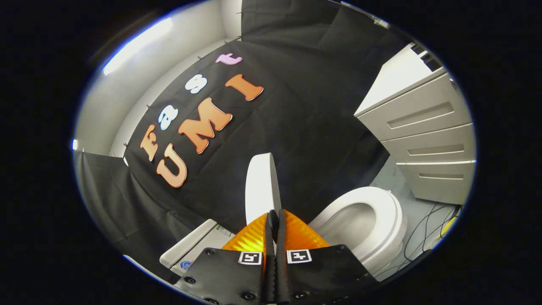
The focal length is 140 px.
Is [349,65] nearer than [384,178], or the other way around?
[384,178]

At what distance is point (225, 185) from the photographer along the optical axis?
0.952 metres

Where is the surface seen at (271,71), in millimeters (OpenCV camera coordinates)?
(-35, -881, 1006)

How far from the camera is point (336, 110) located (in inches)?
38.30

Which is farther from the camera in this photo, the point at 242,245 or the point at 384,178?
the point at 384,178

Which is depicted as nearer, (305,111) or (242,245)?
(242,245)

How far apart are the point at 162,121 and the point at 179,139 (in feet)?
1.173

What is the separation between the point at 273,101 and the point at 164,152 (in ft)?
3.525

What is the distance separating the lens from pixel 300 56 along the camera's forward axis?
3.063ft

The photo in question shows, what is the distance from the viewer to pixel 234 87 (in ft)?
3.266

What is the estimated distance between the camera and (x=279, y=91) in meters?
0.998

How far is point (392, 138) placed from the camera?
0.329 m

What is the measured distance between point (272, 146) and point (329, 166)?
1.457 feet

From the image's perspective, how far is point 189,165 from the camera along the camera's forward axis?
3.122ft

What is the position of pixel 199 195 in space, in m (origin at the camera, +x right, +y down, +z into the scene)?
(-0.604, 0.342, 0.954)

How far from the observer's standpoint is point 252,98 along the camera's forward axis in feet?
3.257

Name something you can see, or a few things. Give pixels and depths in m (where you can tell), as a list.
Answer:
- toilet tank (192, 248): 0.249 m
- floor (387, 178): 0.734 m
- white drawer cabinet (427, 140)
- toilet seat (391, 212)
- toilet lid (261, 186)
- bowl (360, 224)

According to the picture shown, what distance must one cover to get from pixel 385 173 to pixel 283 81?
1.165 m
